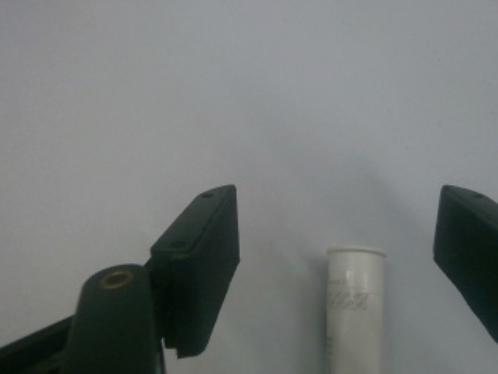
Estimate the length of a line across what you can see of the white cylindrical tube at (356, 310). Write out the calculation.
Actual size: about 2.1 cm
Edge pixels: (326, 309), (381, 311)
Size in the image = sqrt((381 - 326)^2 + (311 - 309)^2) = 55 px
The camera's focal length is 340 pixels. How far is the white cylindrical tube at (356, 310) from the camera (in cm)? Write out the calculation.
Depth = focal length * actual size / size in the image = 340 * 2.1 / 55 = 13.0 cm
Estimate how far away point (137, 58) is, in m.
0.189
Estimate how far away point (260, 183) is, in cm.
17.1
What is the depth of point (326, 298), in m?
0.153
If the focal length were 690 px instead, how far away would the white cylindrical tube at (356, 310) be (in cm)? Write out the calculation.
Depth = focal length * actual size / size in the image = 690 * 2.1 / 55 = 26.3 cm
